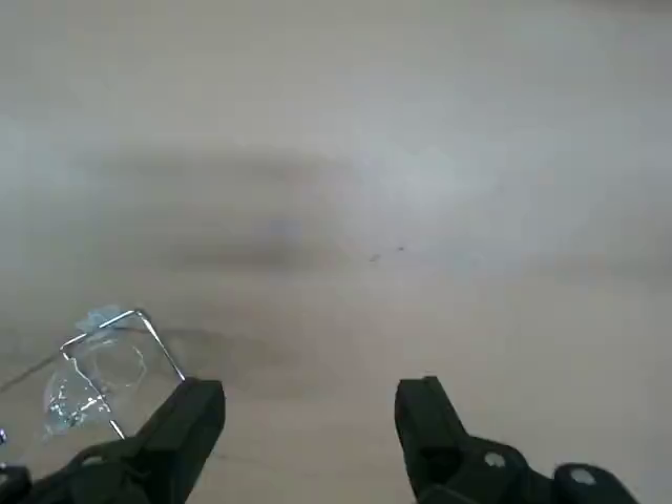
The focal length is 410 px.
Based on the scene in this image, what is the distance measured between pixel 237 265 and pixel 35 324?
268mm

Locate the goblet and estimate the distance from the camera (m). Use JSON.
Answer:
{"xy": [100, 378], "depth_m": 0.524}

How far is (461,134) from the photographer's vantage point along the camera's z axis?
482 millimetres

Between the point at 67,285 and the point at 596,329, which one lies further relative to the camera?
the point at 596,329

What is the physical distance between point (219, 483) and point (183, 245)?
33.9 centimetres

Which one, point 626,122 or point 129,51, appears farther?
point 626,122

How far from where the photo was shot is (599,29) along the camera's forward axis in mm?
463

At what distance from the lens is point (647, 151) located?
49.4 centimetres

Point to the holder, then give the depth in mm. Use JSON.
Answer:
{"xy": [137, 320], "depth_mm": 511}

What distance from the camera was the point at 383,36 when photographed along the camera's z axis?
0.457m

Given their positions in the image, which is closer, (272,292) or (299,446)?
(272,292)

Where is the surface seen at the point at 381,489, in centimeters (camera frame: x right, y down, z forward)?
(6.1, 33.5, 57.8)

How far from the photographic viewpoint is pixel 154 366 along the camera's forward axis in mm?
524

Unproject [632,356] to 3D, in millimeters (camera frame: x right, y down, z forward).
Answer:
(401, 137, 549)

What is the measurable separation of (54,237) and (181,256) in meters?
0.152

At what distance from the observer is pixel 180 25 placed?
44.5 cm

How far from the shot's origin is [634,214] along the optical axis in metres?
0.509

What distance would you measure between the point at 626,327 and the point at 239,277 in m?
0.515

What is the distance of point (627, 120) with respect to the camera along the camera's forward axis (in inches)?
19.10
